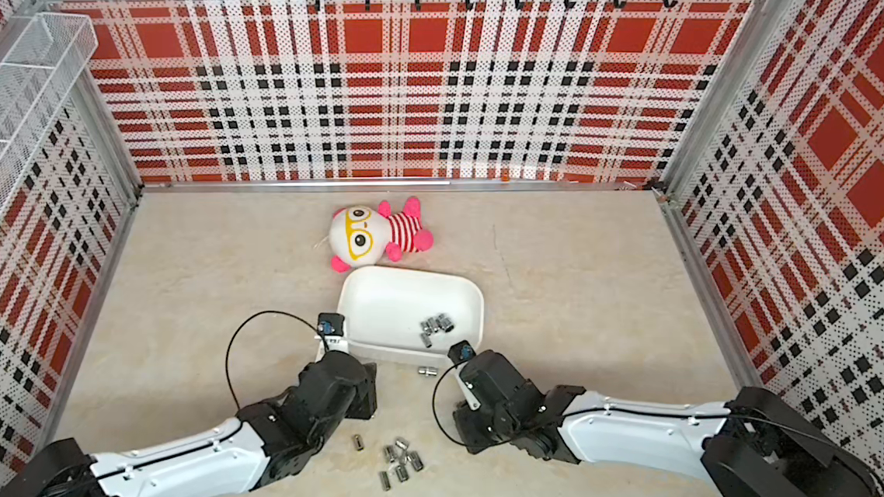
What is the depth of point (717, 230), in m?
1.130
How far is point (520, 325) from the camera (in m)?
1.019
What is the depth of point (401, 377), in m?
0.954
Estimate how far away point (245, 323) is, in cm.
70.7
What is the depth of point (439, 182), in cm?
130.4
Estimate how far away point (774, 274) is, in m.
0.968
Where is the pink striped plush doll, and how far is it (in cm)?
(360, 235), 105.4 cm
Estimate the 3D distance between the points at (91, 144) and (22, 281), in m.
0.337
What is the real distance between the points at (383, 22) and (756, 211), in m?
0.739
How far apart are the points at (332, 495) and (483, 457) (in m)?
0.235
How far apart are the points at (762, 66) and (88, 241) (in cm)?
128.1
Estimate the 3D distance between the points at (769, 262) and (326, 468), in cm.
81.9
